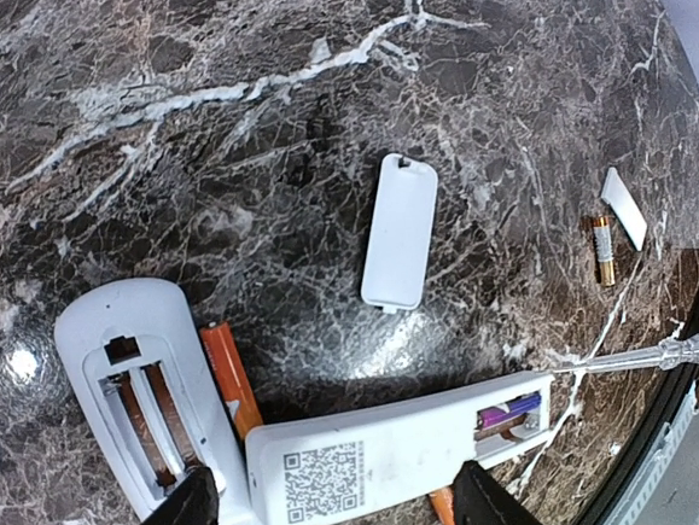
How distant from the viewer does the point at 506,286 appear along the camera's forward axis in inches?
7.56

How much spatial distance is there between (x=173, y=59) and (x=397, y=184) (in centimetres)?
9.8

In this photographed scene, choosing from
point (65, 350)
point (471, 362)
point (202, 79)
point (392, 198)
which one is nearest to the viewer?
point (65, 350)

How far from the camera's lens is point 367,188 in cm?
16.0

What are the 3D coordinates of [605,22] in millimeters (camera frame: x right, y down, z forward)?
(204, -189, 247)

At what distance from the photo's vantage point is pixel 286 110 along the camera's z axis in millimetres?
147

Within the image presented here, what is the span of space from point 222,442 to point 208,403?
0.049 ft

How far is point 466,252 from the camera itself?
0.594 ft

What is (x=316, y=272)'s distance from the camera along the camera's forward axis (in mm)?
152

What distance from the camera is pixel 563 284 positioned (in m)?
0.211

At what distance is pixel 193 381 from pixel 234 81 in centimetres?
10.6

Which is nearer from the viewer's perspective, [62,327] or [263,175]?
[62,327]

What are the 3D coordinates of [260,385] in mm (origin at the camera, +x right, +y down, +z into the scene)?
(-32, 45, 144)

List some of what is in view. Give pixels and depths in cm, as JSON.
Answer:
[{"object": "larger cover plate", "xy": [400, 231], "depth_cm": 16.2}, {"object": "orange battery", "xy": [231, 374], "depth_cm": 12.9}, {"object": "gold-ended battery", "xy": [604, 250], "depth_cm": 21.8}, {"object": "small cover plate", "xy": [624, 208], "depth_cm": 23.7}]

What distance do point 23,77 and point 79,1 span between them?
3.6 cm

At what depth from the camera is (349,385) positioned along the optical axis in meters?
0.158

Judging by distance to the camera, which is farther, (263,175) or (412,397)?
(412,397)

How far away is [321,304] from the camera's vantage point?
0.153m
